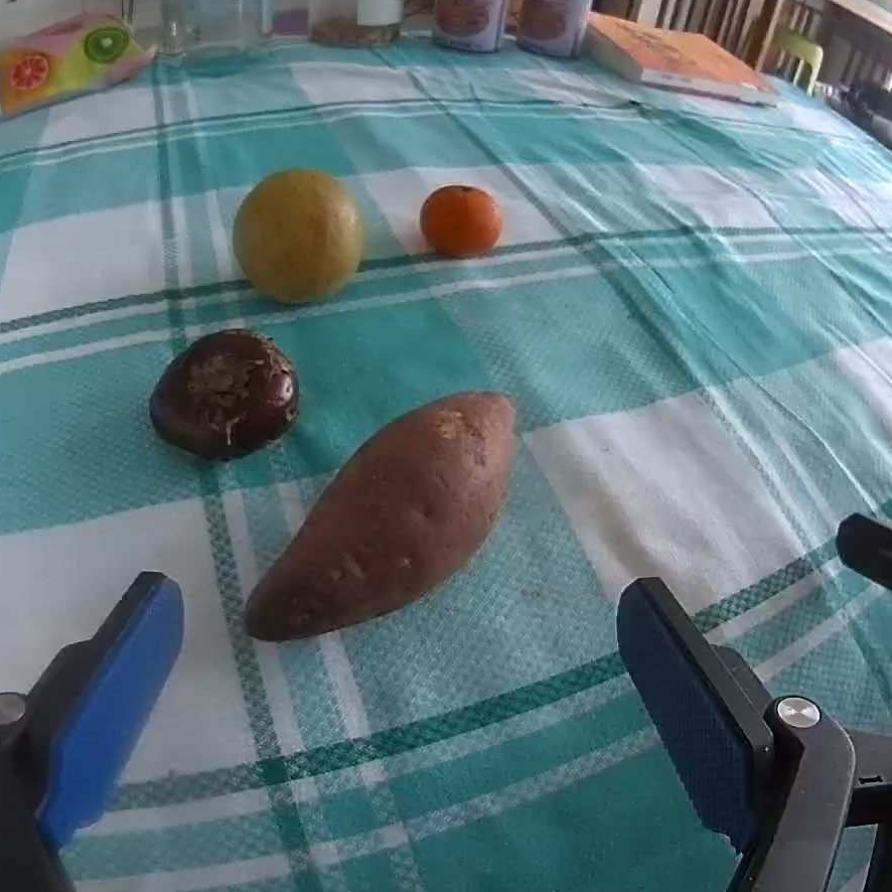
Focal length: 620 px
Suppose the yellow-green round fruit @ <300, 230> slid a tiny bit left within the picture. Would its on-screen distance from the book grow? yes
In the camera image, is it false that the small orange @ <462, 220> isn't on the book's right? no
Applying a synthetic depth-of-field filter focused right near the lens, which would lose less detail, the book or the dark brown round fruit @ <228, 394>? the dark brown round fruit
If the sweet potato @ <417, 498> and the dark brown round fruit @ <228, 394> swapped places, which way would the dark brown round fruit @ <228, 394> have to move across the image, left or right? right
Suppose the small orange @ <462, 220> and the dark brown round fruit @ <228, 394> switched positions. On which side of the small orange @ <462, 220> would the dark brown round fruit @ <228, 394> then be, right or left? right
Was the camera aimed too far right to have the yellow-green round fruit @ <300, 230> centred? yes
